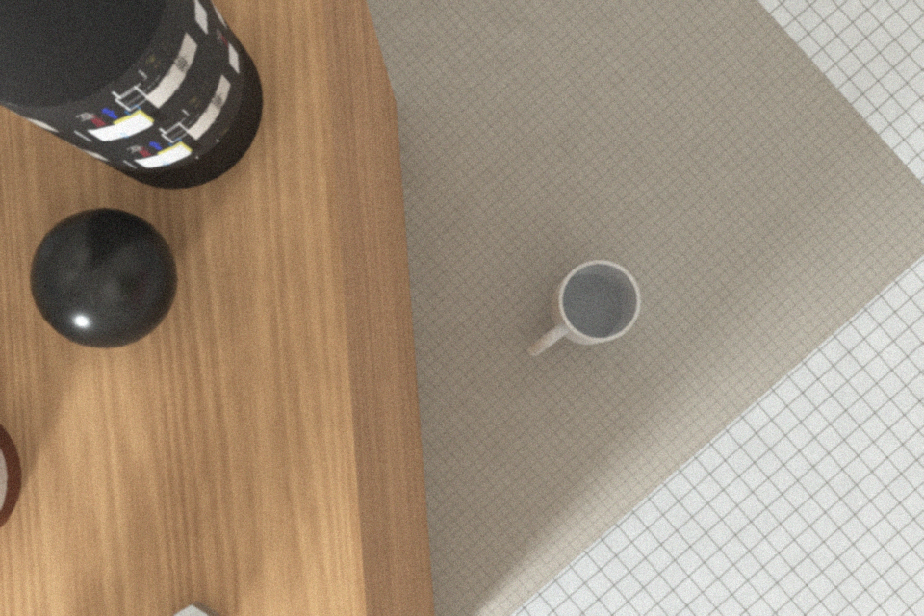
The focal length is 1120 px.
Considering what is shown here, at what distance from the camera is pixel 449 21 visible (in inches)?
40.90

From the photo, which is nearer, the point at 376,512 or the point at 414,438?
the point at 376,512

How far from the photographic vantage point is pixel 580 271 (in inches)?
38.62

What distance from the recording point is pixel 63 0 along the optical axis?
0.930 feet

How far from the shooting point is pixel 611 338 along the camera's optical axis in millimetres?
921

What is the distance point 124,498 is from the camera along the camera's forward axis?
473 mm

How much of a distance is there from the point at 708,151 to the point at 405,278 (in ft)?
1.011

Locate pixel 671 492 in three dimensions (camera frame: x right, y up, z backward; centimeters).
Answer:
(35.1, -30.9, -187.0)

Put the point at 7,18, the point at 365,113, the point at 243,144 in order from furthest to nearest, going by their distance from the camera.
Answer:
the point at 365,113 > the point at 243,144 > the point at 7,18

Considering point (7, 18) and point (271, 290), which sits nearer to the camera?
point (7, 18)

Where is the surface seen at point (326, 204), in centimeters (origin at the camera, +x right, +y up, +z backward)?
(-5.8, 4.4, -47.9)

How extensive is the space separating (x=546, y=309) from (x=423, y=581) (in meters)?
0.281

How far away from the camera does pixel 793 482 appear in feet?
6.129

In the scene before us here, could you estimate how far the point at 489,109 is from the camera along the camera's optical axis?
40.70 inches

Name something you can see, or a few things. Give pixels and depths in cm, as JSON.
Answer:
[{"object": "ball", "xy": [103, 278], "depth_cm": 42.2}]

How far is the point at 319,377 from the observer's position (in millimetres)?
475

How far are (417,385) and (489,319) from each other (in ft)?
0.294

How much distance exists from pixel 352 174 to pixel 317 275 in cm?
9.8
